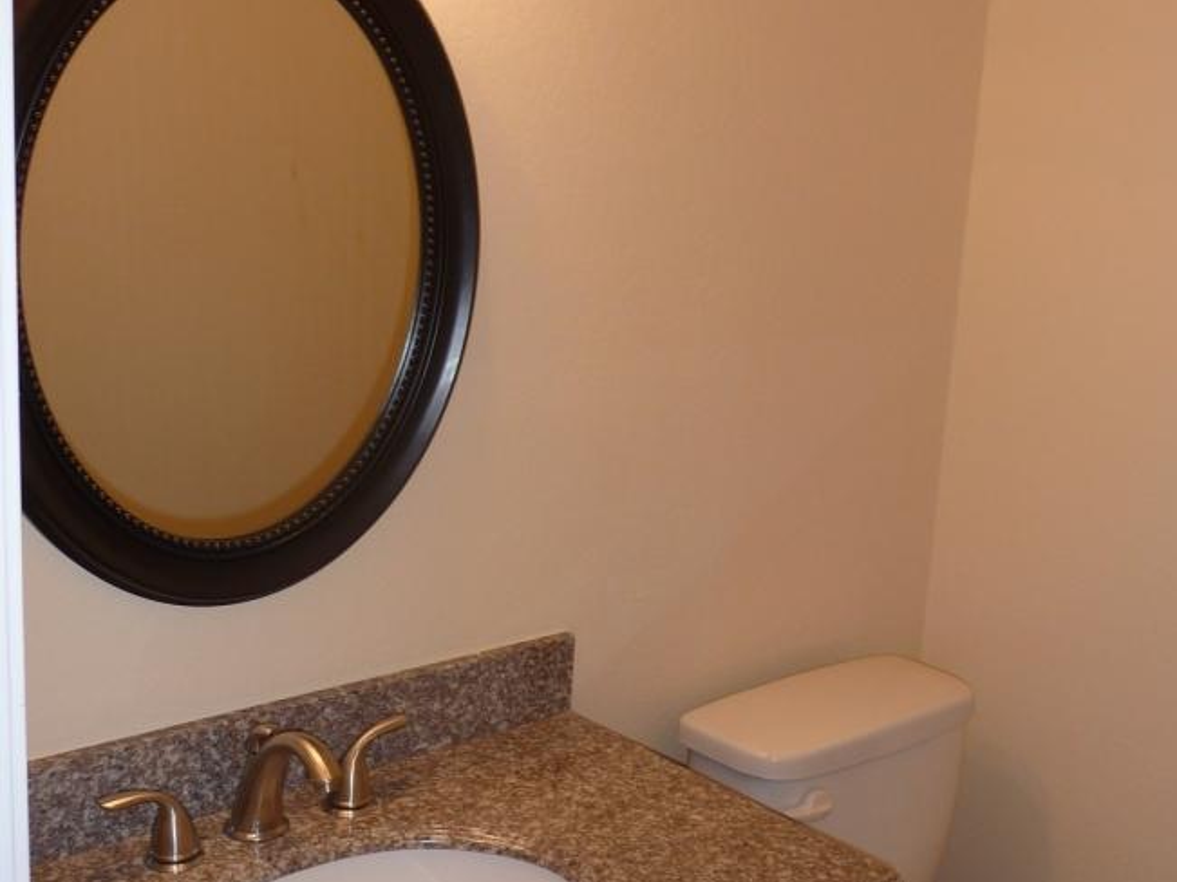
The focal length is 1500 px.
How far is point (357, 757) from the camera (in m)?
1.620
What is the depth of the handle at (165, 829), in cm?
149.3
